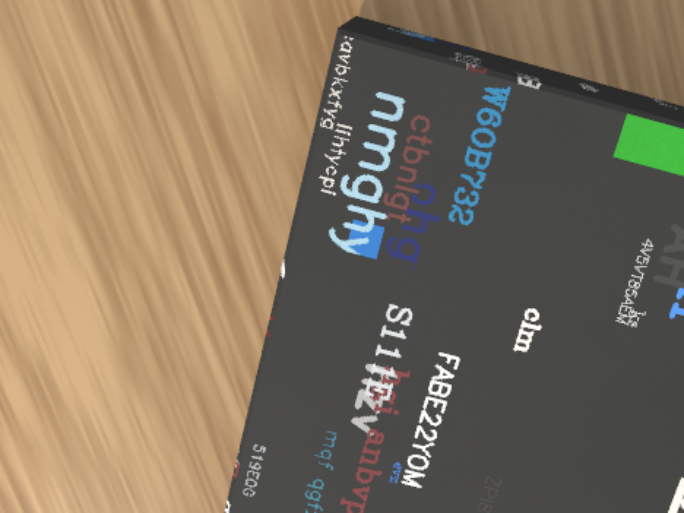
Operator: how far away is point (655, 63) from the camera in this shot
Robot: 7.0 inches
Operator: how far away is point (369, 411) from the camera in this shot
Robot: 6.7 inches
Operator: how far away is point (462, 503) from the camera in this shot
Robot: 6.8 inches
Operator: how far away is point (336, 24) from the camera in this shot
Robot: 7.1 inches
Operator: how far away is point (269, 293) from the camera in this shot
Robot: 7.8 inches
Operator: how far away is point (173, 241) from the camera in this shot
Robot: 7.7 inches
